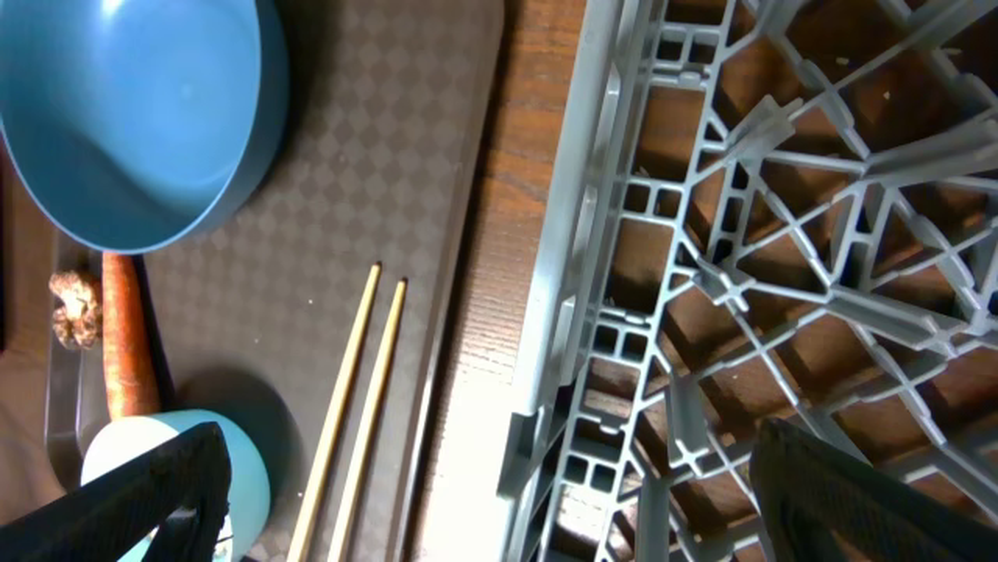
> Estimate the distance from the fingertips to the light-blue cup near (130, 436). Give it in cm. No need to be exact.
29
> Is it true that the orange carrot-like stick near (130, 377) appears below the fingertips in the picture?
no
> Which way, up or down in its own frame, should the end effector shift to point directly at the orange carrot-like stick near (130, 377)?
down
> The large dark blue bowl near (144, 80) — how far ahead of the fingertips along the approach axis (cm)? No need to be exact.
28
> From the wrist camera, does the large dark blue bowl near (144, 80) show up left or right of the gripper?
left
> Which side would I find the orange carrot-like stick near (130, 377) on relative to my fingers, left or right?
left
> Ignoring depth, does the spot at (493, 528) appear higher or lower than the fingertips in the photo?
lower
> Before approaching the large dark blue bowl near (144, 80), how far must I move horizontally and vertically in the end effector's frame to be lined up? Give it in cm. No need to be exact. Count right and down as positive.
(-23, -5)
